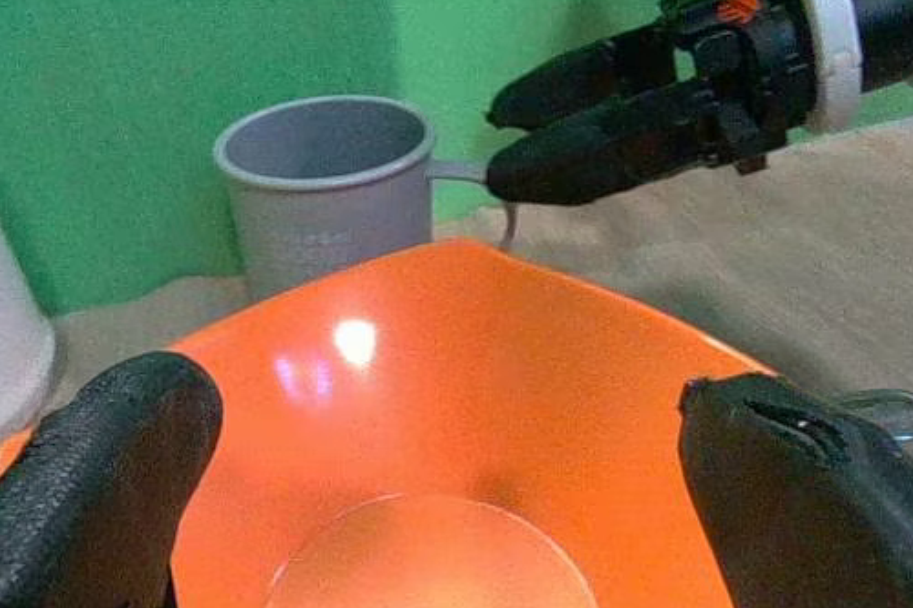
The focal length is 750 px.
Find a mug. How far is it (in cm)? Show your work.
Pixel: (336, 220)
Edge pixels: (233, 214), (434, 145)
Size in pixels = √((434 - 233)² + (214 - 145)²) = 213 px
True size ≈ 7.6 cm
Distance from the camera = focal length × true size / size in pixels = 750 × 7.6 / 213 = 26.8 cm
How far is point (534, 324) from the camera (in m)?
0.219
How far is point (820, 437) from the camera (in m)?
0.075
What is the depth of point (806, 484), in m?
0.073
